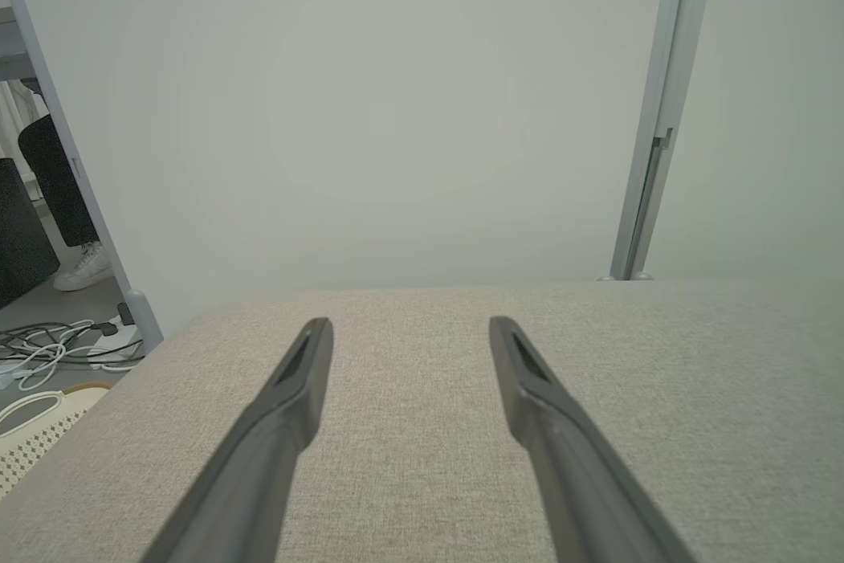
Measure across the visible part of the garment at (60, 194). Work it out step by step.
Physical span ≈ 39.0 cm
Edges: (31, 123), (81, 244)
Apparent span = √((81 - 31)² + (244 - 123)²) = 131 px
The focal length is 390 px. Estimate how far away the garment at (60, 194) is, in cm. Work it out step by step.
Depth = focal length × physical span / apparent span = 390 × 39.0 / 131 = 116.1 cm
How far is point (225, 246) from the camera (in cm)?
75.3
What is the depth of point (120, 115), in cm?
64.0
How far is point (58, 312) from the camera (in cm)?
123.3
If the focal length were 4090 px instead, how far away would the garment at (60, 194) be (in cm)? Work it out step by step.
Depth = focal length × physical span / apparent span = 4090 × 39.0 / 131 = 1217.6 cm
